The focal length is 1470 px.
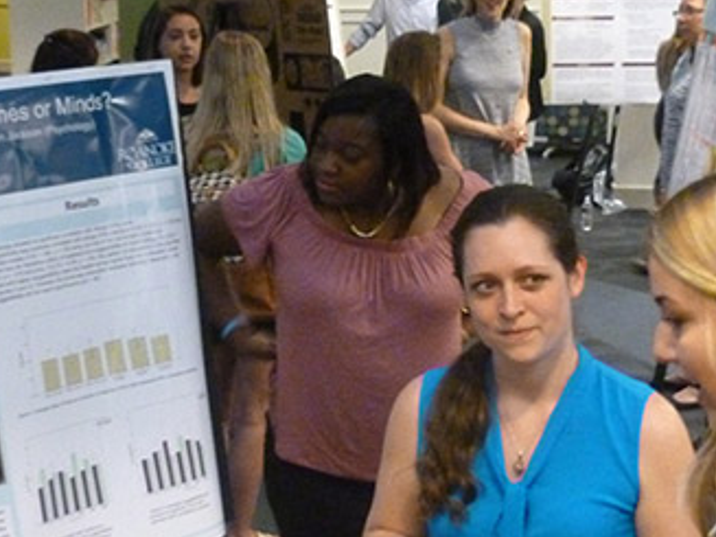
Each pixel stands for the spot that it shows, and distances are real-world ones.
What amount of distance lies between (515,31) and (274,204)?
435 centimetres

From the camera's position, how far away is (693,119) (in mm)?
5220

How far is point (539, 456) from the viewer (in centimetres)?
207

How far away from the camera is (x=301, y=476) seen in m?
2.85

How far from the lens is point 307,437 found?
2829 millimetres

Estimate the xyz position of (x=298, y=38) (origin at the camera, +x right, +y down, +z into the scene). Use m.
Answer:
(-0.20, -0.79, 5.06)

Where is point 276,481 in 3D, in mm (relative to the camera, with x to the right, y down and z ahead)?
(-160, 420, 2901)

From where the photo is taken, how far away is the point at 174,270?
247cm

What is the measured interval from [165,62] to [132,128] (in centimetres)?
12

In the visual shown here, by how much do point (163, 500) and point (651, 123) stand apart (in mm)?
7774

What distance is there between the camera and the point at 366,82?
9.91ft

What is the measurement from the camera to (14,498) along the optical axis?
229 centimetres

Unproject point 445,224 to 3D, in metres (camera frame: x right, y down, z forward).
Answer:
(0.17, -0.09, 2.92)

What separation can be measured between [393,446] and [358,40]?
285 inches

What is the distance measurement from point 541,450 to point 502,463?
0.22ft

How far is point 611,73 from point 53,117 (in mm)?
7460

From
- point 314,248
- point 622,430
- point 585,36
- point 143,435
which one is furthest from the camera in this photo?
point 585,36

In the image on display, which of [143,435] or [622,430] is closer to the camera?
[622,430]

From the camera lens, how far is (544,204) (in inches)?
88.3

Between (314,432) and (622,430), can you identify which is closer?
(622,430)

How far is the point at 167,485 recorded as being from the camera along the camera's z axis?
2.49 metres

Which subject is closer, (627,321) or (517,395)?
(517,395)

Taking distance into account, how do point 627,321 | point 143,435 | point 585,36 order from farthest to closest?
point 585,36 > point 627,321 > point 143,435
